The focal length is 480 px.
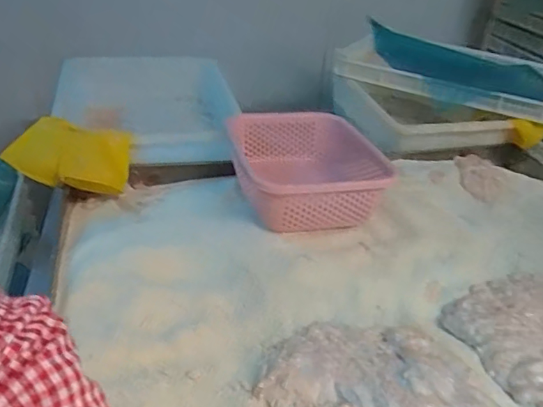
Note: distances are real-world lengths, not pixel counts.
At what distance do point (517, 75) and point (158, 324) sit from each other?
908 millimetres

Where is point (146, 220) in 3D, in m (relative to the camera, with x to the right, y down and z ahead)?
(-0.197, 0.027, 0.766)

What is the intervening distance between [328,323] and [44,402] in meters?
0.371

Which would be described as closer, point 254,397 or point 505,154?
point 254,397

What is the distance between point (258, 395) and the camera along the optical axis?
53.3 cm

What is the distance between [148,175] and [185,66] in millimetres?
279

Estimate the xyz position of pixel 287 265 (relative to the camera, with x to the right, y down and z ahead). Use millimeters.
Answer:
(22, 88, 674)

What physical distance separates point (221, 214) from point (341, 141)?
261 mm

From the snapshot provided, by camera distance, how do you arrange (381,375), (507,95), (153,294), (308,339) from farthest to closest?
(507,95) > (153,294) > (308,339) > (381,375)

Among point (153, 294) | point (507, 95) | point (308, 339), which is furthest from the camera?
point (507, 95)

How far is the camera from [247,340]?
0.608 m

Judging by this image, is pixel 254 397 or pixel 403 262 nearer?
pixel 254 397

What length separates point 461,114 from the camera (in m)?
1.046

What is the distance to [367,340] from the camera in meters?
0.574

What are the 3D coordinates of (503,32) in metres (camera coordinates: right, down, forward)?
(0.623, -0.459, 1.300)

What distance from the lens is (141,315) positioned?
640 mm

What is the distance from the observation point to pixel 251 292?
2.153 ft

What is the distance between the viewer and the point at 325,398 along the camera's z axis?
20.53 inches

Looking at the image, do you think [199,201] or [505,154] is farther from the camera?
[505,154]

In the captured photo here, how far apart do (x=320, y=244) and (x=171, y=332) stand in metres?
0.244

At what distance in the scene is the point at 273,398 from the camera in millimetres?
524

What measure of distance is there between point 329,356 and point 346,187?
24.1 cm

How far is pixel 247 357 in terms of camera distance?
0.589 m
